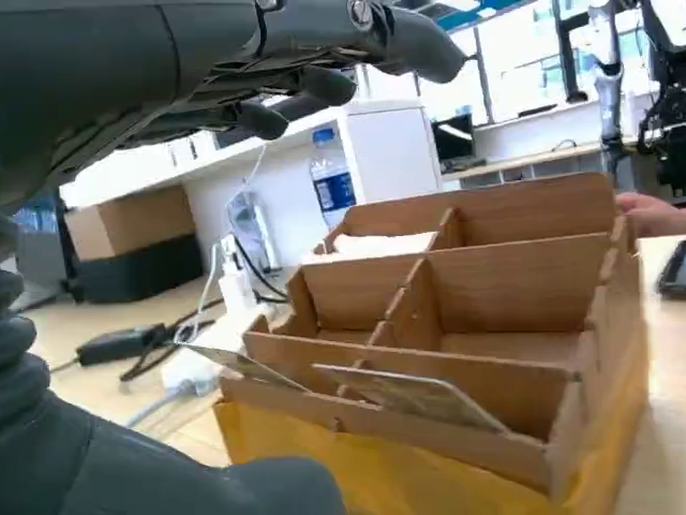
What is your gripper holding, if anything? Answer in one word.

Nothing

Estimate the camera's range to the wooden organizer at column 487, row 323. (in mm)

285 millimetres

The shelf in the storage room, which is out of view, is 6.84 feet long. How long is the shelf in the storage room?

The shelf in the storage room is 6.84 feet long.

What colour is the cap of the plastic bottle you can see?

The bottle's cap is blue.

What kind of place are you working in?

I am in an indoor office or lab space with desks and large windows.

